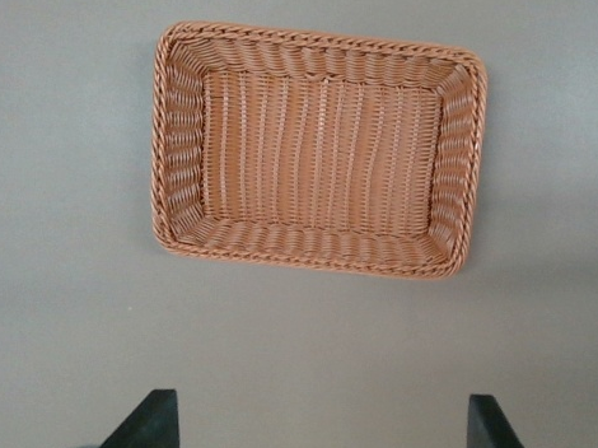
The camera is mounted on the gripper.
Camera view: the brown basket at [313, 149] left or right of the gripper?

Left

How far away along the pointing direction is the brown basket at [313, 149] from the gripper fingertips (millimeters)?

Roughly 420mm

